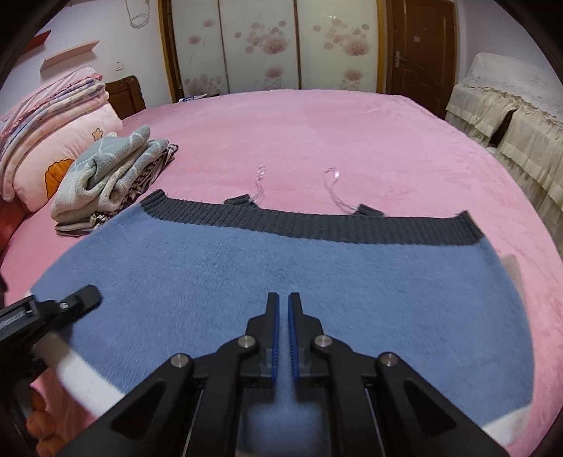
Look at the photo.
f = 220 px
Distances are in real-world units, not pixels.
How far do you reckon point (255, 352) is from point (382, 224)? Just about 16.7 cm.
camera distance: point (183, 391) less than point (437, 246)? yes
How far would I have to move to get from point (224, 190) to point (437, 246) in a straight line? Around 26.3 cm, point to point.
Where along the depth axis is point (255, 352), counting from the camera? The depth is 7.5 cm.
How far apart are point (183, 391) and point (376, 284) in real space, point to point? Looks like 13.9 cm.
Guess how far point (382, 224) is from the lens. The camera is 19.0 cm from point (382, 224).
